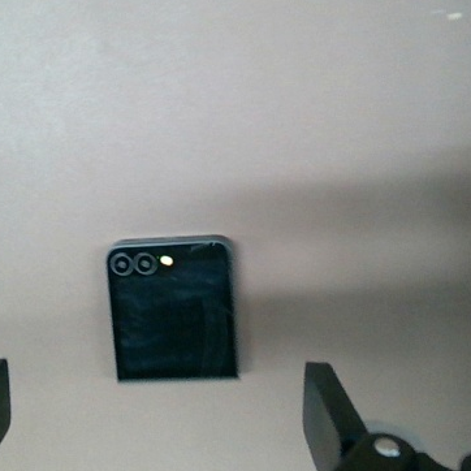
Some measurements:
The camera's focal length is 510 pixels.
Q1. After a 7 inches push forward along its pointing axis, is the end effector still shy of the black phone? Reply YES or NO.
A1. NO

